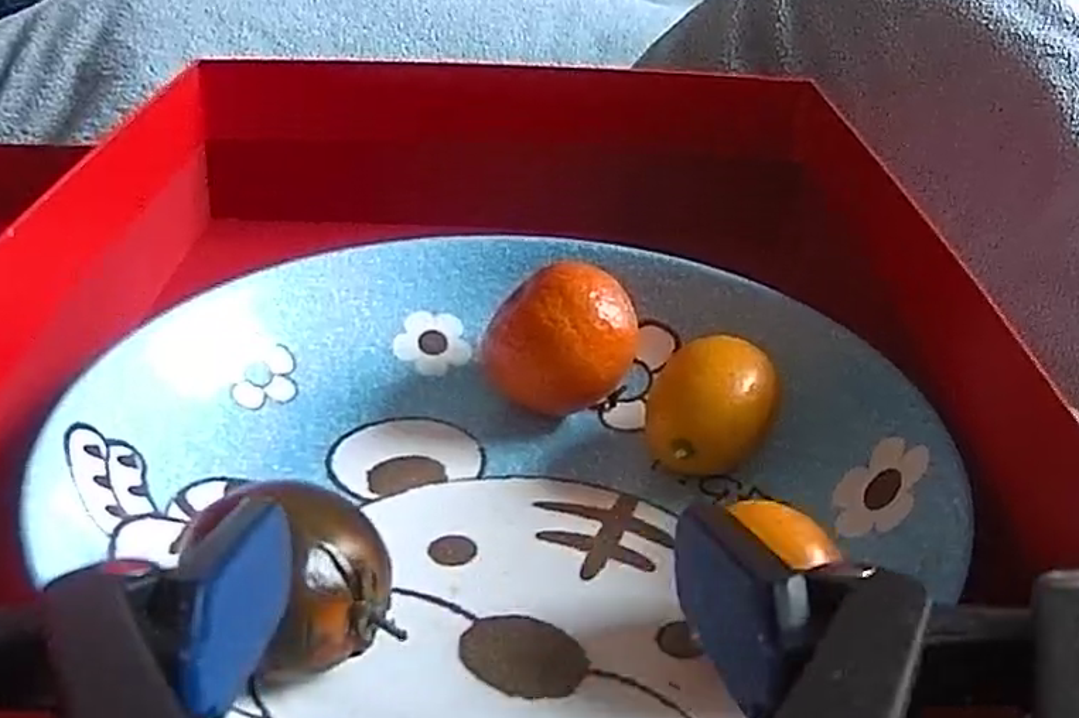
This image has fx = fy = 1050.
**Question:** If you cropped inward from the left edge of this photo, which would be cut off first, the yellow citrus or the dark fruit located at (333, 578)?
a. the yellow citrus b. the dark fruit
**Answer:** b

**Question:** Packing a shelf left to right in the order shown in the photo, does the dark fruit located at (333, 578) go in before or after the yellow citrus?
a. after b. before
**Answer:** b

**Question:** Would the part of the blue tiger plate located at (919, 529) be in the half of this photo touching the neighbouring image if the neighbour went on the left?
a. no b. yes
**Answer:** a

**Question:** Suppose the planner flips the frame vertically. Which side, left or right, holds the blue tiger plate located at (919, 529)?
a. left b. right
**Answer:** b

